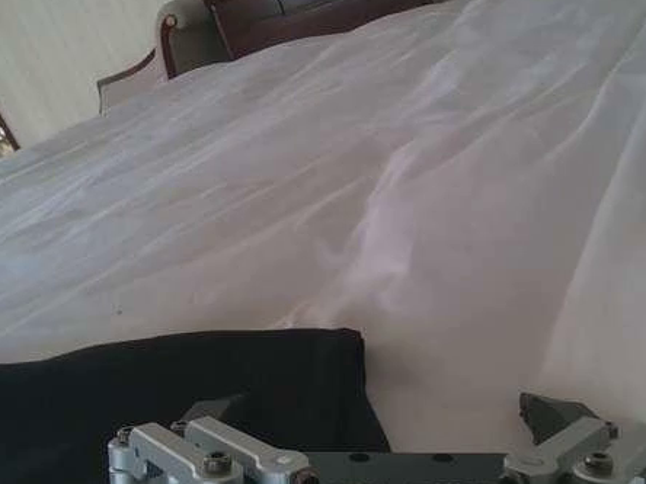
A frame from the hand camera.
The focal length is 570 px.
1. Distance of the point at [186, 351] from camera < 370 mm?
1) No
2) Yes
2
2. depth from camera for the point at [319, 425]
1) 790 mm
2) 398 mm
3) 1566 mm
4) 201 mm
4
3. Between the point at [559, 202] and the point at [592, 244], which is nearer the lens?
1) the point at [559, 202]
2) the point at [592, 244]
2
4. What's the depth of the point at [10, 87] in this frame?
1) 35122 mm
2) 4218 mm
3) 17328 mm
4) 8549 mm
2
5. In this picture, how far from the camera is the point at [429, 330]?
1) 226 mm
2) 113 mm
1
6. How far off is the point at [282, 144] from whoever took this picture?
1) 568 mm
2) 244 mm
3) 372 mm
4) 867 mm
1
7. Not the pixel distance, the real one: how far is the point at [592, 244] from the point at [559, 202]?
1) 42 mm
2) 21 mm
1
